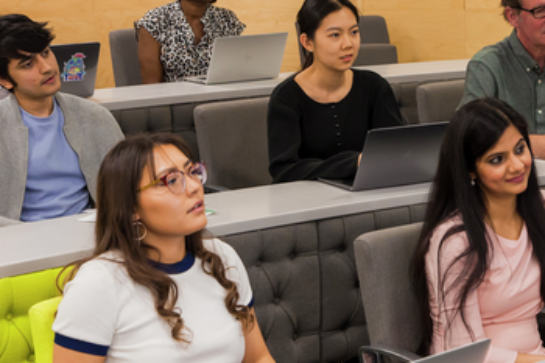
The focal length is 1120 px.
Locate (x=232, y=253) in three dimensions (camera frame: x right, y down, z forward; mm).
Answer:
(-82, 151, 2417)

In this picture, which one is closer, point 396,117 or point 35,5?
point 396,117

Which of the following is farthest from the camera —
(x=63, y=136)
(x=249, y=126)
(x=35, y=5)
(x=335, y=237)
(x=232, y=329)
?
(x=35, y=5)

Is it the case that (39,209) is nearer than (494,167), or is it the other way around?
(494,167)

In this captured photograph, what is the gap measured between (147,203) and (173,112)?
237cm

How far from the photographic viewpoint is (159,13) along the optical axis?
5.44 meters

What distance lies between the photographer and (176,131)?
4.61 meters

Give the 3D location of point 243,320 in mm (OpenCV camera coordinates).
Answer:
(-57, 285, 2355)

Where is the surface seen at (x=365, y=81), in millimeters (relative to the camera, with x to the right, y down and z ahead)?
(306, -331, 3708)

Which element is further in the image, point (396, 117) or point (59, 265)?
point (396, 117)

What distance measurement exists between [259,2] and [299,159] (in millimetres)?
4439

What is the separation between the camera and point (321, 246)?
3.01m

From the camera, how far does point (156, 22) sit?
17.8 ft

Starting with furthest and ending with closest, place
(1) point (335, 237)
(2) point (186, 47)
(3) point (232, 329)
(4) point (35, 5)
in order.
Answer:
(4) point (35, 5) → (2) point (186, 47) → (1) point (335, 237) → (3) point (232, 329)

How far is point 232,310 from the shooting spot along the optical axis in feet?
7.65

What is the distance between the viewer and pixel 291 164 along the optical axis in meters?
3.53

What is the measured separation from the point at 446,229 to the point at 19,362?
1028 millimetres

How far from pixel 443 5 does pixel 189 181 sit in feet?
15.9

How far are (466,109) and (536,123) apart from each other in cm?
123

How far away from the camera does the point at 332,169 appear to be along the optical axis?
338 centimetres

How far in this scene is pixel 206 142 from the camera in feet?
13.5

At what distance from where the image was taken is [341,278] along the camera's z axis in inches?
120

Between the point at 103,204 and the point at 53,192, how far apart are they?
50.3 inches
